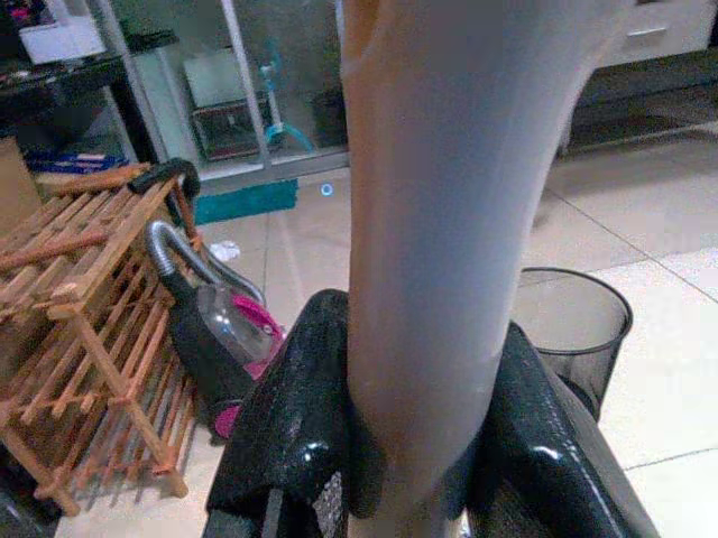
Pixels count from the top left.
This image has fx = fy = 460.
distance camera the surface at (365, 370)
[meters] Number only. 0.060
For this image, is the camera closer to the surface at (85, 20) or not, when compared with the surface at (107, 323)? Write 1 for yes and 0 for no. 0
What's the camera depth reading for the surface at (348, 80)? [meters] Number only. 0.060
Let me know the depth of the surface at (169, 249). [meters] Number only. 0.907
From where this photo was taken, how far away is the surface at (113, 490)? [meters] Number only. 0.819
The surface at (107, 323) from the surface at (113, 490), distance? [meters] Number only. 0.304
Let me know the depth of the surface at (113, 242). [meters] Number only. 0.713
